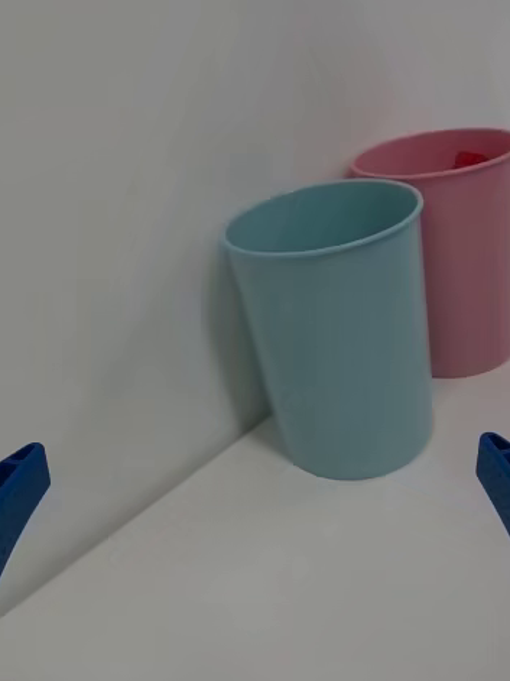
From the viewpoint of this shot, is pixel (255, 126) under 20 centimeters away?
no
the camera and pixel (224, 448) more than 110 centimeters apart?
no
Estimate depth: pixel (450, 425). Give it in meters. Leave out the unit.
0.538
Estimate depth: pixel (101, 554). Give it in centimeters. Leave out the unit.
51.0
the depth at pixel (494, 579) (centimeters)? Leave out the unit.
40.2
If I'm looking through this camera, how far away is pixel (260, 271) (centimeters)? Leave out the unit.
41.7
